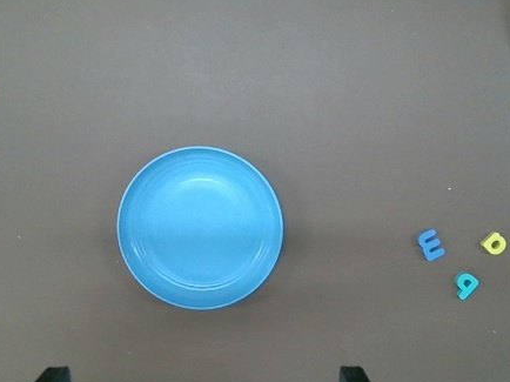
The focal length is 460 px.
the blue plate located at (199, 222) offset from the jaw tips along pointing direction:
40.0 cm
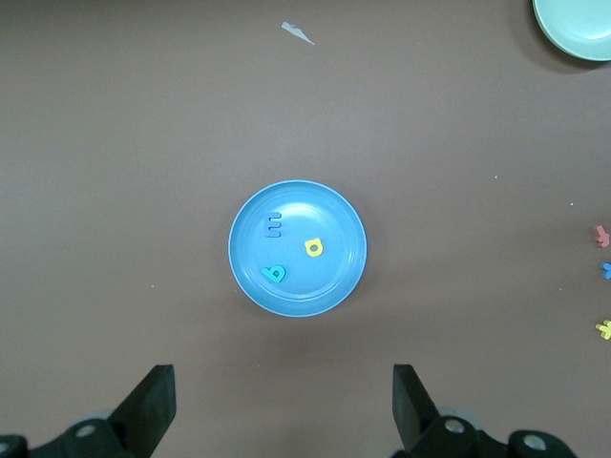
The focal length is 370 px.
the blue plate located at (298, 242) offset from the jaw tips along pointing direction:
38.7 cm
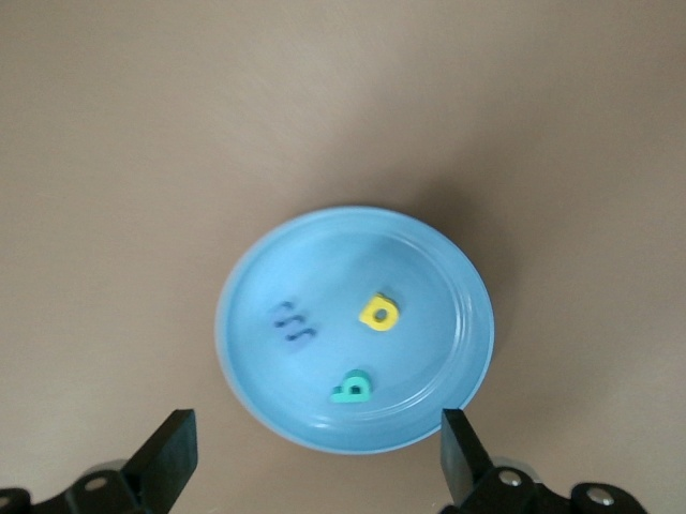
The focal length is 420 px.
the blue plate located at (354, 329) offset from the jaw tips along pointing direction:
15.7 cm
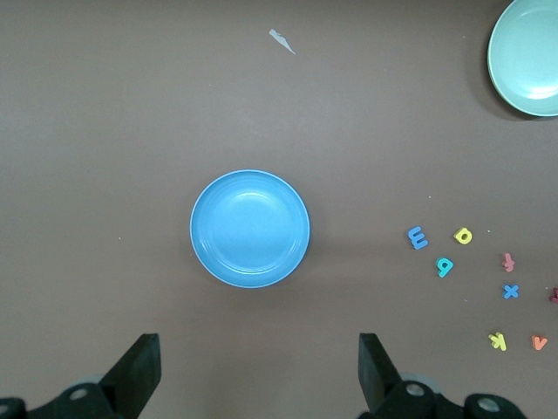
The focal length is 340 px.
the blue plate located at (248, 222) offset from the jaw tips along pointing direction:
41.5 cm
